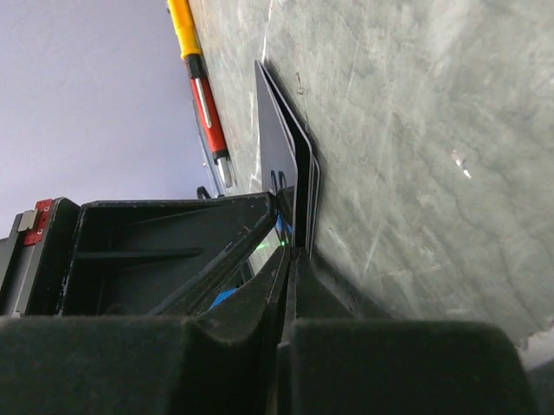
Range to point x=74, y=207? Tell me briefly. The estimated depth of point x=74, y=207 from the camera is 16.3 centimetres.
Range to point x=74, y=223? Tell me briefly. The estimated depth of point x=74, y=223 from the camera is 16.1 centimetres.
Range to point x=416, y=157? Tell me briefly. The estimated depth of point x=416, y=157 from the camera is 6.2 centimetres.
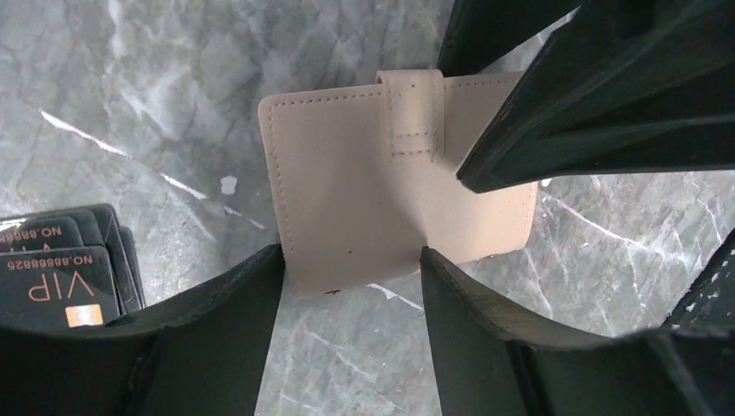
Range to point x=19, y=61? Tell me briefly. The estimated depth of point x=19, y=61 from the camera is 11.6 centimetres.
Range to point x=211, y=41? Tell me briefly. The estimated depth of point x=211, y=41 from the camera is 12.8 centimetres.
Range to point x=23, y=114? Tell me briefly. The estimated depth of point x=23, y=114 from the camera is 12.0 centimetres.
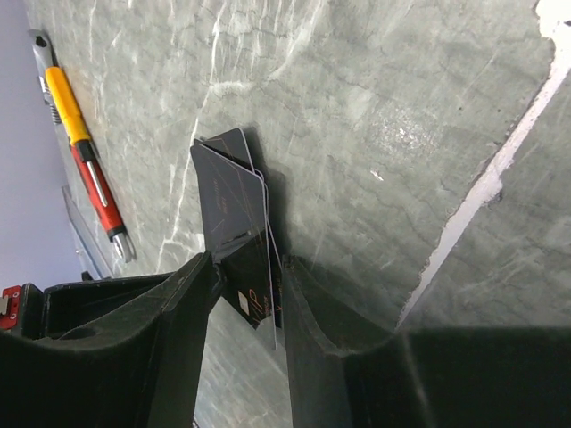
Range to point x=530, y=236? Tell me briefly. The estimated depth of point x=530, y=236 from the camera is 8.1 centimetres.
Range to point x=532, y=94? Tell me briefly. The estimated depth of point x=532, y=94 from the camera is 7.2 centimetres.
Range to point x=242, y=86? Tell me briefly. The estimated depth of point x=242, y=86 from the camera is 14.1 centimetres.
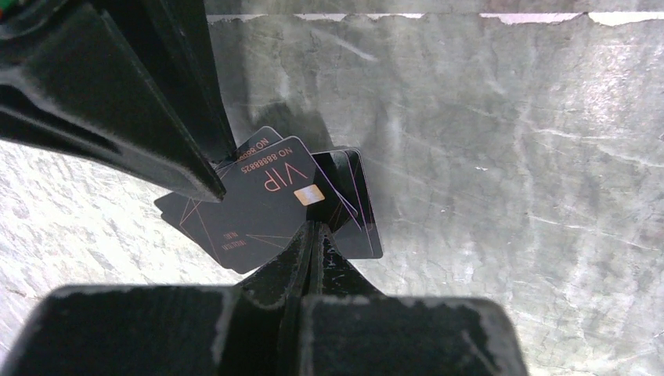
Range to point x=211, y=244? Tell me briefly. The estimated depth of point x=211, y=244 from the camera is 17.4 centimetres.
Range to point x=344, y=244? Tell me briefly. The estimated depth of point x=344, y=244 from the camera is 15.3 centimetres.
Range to point x=305, y=180? Tell me briefly. The estimated depth of point x=305, y=180 from the camera is 14.1 centimetres.
